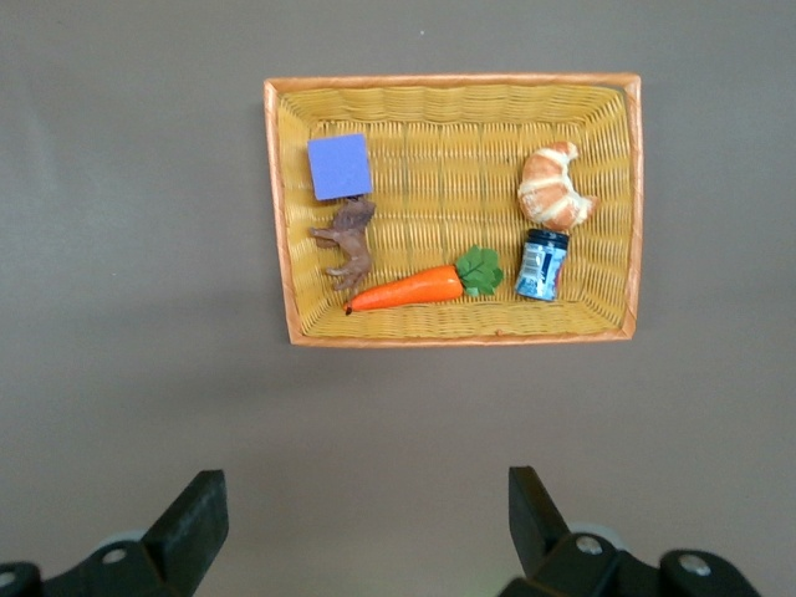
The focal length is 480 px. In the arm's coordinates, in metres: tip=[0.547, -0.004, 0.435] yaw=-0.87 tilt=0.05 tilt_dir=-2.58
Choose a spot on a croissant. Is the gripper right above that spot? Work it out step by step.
Croissant: pixel (549, 198)
Spot straight below the gripper: (390, 294)
Offset right in the image ≈ 0.175 m
Offset up in the image ≈ 0.107 m
Image right, in the arm's axes = (cos(yaw), sin(yaw)) = (cos(-0.87), sin(-0.87)) = (0.645, -0.764)
Image up, in the arm's axes = (-sin(yaw), cos(yaw)) = (0.764, 0.645)
Move = offset right × image right + offset up × image up = 0.175 × (0.645, -0.764) + 0.107 × (0.764, 0.645) = (0.195, -0.065) m
Target = tip + move = (0.547, -0.004) + (0.195, -0.065) = (0.742, -0.069) m
Length of the move = √(0.195² + (-0.065)²) = 0.206 m
Lined up (within 0.02 m)? 0.206 ≥ 0.02, so no
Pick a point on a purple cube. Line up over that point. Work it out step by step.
Purple cube: pixel (338, 158)
Spot straight below the gripper: (390, 294)
Offset right in the image ≈ -0.051 m
Offset up in the image ≈ 0.149 m
Image right, in the arm's axes = (cos(yaw), sin(yaw)) = (cos(-0.87), sin(-0.87)) = (0.645, -0.764)
Image up, in the arm's axes = (-sin(yaw), cos(yaw)) = (0.764, 0.645)
Move = offset right × image right + offset up × image up = -0.051 × (0.645, -0.764) + 0.149 × (0.764, 0.645) = (0.081, 0.135) m
Target = tip + move = (0.547, -0.004) + (0.081, 0.135) = (0.628, 0.131) m
Length of the move = √(0.081² + 0.135²) = 0.157 m
Lined up before the move (within 0.02 m)? 0.157 ≥ 0.02, so no
